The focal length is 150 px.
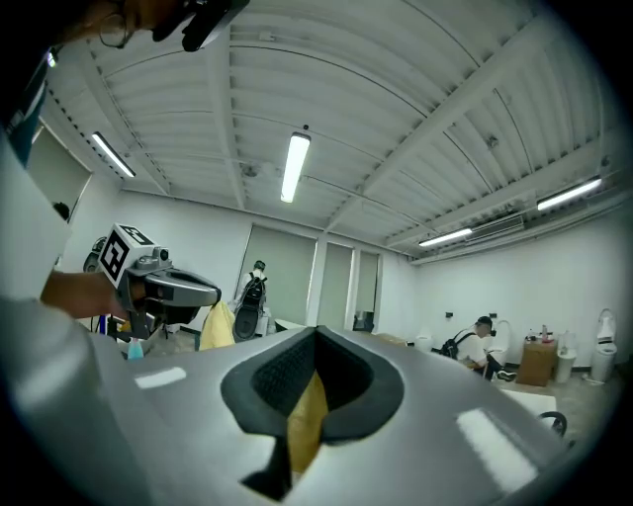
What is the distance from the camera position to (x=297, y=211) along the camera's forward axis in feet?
11.071

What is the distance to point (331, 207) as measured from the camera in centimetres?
299.8

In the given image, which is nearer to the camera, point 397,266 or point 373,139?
point 373,139

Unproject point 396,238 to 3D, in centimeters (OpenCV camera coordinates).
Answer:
(217.0, -42.7, 369.5)

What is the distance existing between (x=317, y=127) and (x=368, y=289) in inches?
150.40

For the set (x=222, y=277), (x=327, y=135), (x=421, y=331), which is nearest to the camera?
(x=327, y=135)

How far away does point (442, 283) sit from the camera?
3553 millimetres

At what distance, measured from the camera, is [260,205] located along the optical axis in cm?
318.6

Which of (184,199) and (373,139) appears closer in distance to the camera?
(373,139)

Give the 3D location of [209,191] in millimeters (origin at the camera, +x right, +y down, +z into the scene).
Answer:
(-2330, -1411, 2795)

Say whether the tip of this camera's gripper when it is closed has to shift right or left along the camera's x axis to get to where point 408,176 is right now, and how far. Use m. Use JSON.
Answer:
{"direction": "right", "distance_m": 1.372}

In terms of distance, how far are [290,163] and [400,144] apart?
1308mm

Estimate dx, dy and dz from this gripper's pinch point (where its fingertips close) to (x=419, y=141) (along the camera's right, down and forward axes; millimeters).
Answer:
(1062, -1185, 1003)

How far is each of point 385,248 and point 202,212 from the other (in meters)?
5.047

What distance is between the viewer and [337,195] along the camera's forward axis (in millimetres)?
2585

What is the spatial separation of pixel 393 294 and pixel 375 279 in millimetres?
744

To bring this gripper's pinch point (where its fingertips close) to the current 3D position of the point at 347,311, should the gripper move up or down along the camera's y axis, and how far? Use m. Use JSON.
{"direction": "down", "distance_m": 1.423}

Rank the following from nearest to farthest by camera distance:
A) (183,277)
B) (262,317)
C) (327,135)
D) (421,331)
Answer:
(183,277), (327,135), (262,317), (421,331)

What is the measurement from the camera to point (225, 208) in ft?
10.416

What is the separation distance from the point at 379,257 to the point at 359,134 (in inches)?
139.52

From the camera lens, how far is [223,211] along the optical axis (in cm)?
314.8

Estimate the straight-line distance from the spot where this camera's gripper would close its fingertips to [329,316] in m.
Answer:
3.803

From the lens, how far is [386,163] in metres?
1.621

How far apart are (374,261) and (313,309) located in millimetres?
2283

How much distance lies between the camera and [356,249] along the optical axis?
406.6 cm

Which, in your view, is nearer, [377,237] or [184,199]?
[184,199]

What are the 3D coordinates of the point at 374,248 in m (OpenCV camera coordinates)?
(1.761, -0.182, 4.236)
